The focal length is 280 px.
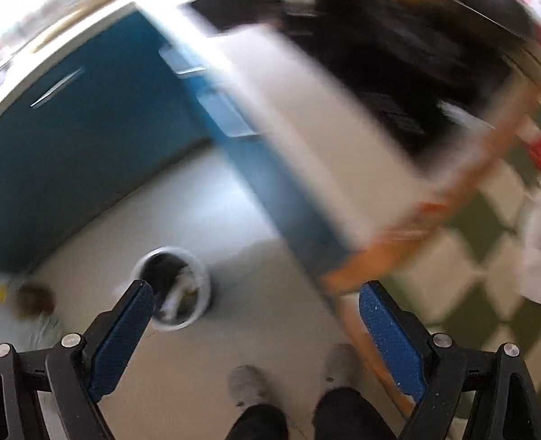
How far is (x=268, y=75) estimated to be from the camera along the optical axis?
13.43 inches

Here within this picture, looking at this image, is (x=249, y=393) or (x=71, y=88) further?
(x=249, y=393)

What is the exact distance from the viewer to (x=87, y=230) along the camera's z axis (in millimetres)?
1025

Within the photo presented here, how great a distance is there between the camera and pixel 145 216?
1.035 m

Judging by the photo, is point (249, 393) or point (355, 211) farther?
point (249, 393)

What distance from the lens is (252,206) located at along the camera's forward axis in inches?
40.67

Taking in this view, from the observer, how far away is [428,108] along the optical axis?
309 mm

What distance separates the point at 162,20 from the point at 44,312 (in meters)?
1.270

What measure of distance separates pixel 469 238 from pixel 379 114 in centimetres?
20.5

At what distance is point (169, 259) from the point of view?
81.2 cm

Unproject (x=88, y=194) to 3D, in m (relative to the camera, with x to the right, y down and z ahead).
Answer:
(-0.718, -0.090, 0.921)

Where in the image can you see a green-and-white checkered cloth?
(481, 274)

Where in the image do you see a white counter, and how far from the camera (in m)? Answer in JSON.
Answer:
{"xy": [320, 133], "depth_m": 0.309}

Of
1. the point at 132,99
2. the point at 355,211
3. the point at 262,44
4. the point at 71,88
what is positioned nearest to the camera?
the point at 355,211

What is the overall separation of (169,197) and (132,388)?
79.7 centimetres

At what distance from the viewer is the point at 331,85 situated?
12.95 inches

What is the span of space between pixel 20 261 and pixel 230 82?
1.306 metres

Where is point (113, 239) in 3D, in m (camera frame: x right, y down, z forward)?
(-0.646, 0.091, 1.011)

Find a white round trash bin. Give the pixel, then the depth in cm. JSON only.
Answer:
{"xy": [175, 289], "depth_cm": 82.7}

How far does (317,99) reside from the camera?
323mm
